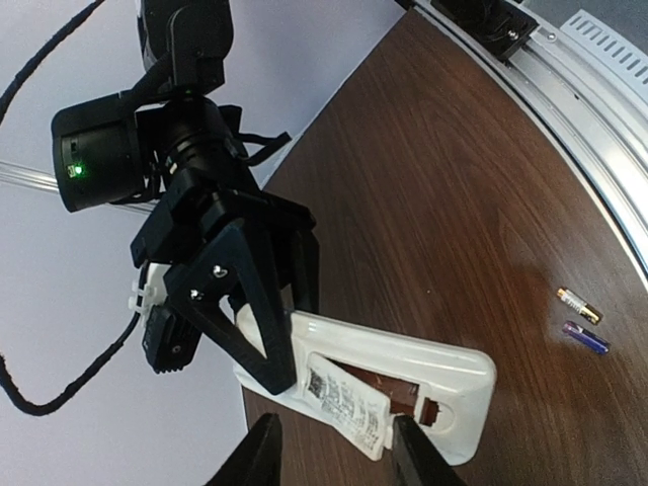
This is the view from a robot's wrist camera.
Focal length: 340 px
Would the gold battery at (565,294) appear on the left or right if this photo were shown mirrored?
left
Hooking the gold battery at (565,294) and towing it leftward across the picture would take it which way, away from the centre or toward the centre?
toward the centre
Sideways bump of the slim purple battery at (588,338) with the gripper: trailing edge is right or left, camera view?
left
